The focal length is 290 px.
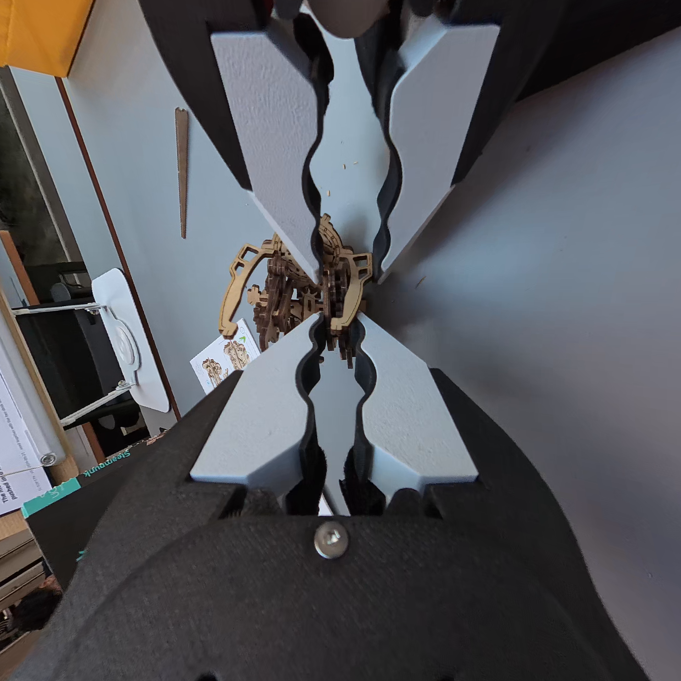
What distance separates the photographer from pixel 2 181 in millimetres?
3659

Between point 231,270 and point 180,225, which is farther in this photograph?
point 180,225

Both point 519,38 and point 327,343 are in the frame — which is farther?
point 327,343

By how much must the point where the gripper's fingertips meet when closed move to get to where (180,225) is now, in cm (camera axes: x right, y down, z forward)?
(-15.9, -10.0, 13.1)

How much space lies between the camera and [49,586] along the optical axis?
5.643 feet

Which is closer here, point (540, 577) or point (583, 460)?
point (540, 577)

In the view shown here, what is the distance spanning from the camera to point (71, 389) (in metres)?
1.075

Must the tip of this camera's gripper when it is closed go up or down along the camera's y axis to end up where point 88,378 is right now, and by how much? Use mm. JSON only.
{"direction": "down", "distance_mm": 164}

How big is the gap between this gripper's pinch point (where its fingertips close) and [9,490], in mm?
436

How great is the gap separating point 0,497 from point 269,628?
47.0 cm

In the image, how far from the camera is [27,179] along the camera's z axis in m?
3.191

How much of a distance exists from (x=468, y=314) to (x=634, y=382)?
0.071 meters

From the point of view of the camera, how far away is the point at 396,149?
9.1 cm

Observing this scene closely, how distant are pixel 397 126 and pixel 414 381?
77 millimetres

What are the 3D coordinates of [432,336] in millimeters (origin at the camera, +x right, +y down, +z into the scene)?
(53, -2, 165)

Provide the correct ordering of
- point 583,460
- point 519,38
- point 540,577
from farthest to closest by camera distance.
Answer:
point 583,460, point 519,38, point 540,577

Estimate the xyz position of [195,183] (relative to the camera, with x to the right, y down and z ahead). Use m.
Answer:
(-0.127, -0.138, 0.251)

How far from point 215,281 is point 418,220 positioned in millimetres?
222

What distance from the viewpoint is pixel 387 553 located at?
0.048 m

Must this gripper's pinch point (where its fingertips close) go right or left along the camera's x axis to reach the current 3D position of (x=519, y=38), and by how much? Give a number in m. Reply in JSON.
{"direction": "right", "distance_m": 0.044}

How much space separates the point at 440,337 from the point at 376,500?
139mm

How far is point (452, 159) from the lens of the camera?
0.094 m

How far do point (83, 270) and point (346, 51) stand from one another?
2.058 m

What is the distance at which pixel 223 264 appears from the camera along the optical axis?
0.858 feet

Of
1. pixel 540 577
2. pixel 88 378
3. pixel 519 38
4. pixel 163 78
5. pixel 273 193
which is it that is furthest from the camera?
pixel 88 378

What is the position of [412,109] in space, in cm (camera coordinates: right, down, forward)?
(2.1, -6.6, 8.2)

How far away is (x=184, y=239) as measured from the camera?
0.287 m
